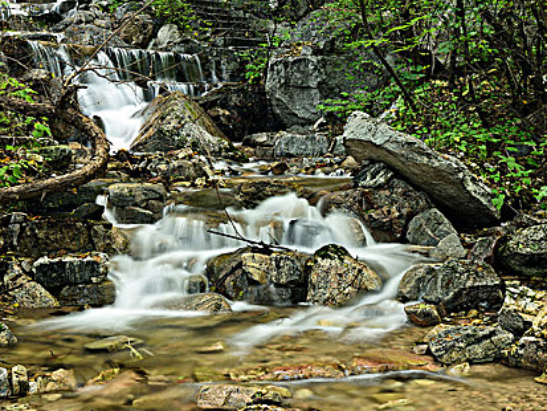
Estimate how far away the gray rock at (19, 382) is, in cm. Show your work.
Opposite edges: (18, 364), (21, 395)
Real span ~ 21.6 cm
Span in the image = sqrt((21 - 18)**2 + (395 - 364)**2) = 31 px
Focal length ~ 450 px
Distance = focal length * real span / span in the image = 450 * 21.6 / 31 = 313.5 cm
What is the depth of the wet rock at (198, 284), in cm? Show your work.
Opposite edges: (185, 284), (208, 284)
Real span ~ 29.6 cm
Span in the image = 208 - 185 = 23 px
Distance = focal length * real span / span in the image = 450 * 29.6 / 23 = 579.1 cm
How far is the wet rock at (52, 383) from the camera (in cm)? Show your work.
Opposite edges: (28, 384), (76, 378)
Real span ~ 35.2 cm
Span in the image = sqrt((76 - 28)**2 + (384 - 378)**2) = 48 px
Distance = focal length * real span / span in the image = 450 * 35.2 / 48 = 330.0 cm
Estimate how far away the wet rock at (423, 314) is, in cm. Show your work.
Opposite edges: (406, 316), (442, 311)
Real span ~ 35.6 cm
Span in the image = sqrt((442 - 406)**2 + (316 - 311)**2) = 36 px
Distance = focal length * real span / span in the image = 450 * 35.6 / 36 = 445.0 cm
